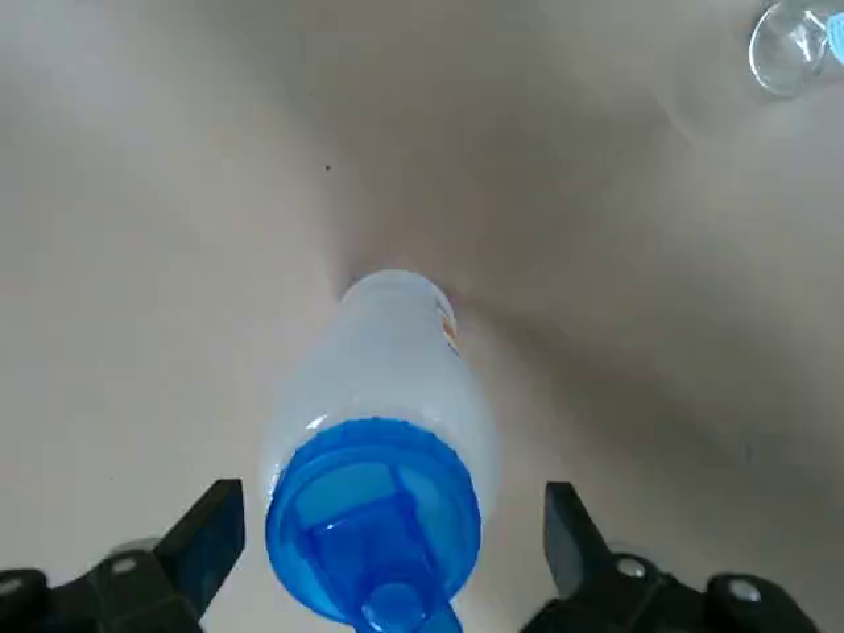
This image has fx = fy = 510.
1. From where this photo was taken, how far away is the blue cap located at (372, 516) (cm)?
About 13.5 cm
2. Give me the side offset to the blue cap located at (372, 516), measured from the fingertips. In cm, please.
Left 0.5 cm
